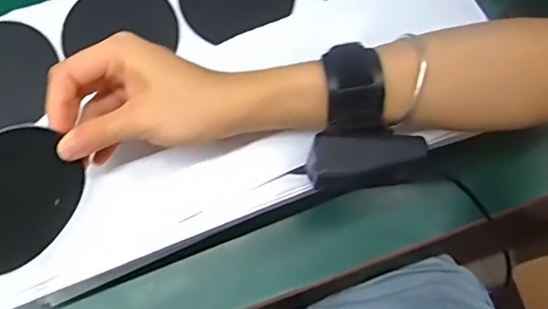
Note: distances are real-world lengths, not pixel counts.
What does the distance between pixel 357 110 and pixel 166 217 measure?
0.507ft

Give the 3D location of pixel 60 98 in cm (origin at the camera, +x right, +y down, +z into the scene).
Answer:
(-12.5, -3.3, 30.8)

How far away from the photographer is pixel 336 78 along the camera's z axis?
1.058 ft

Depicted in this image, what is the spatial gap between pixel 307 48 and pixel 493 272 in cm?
76.4

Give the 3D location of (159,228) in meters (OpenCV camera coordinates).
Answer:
(-0.082, 0.053, 0.377)

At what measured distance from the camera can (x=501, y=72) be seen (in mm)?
325

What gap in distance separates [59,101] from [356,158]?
178mm

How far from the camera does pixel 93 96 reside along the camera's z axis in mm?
348

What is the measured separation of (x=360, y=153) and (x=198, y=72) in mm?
112

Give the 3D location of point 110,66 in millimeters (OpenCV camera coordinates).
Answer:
(-97, -52, 314)

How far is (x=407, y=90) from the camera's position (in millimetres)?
332

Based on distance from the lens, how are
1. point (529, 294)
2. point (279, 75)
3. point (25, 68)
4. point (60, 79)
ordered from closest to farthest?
point (60, 79) → point (279, 75) → point (25, 68) → point (529, 294)

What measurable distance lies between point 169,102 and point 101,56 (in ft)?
0.154

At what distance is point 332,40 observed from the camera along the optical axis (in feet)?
1.443

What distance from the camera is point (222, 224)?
383 millimetres

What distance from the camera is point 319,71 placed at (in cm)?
33.3

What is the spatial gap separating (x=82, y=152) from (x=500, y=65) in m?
0.254

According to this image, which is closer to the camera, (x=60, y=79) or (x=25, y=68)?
(x=60, y=79)

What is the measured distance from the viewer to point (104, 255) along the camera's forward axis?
1.197ft

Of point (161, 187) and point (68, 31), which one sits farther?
point (68, 31)

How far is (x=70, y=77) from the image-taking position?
0.308 m

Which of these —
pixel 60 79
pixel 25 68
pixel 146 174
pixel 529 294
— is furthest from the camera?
pixel 529 294

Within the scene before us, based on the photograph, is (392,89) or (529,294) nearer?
(392,89)
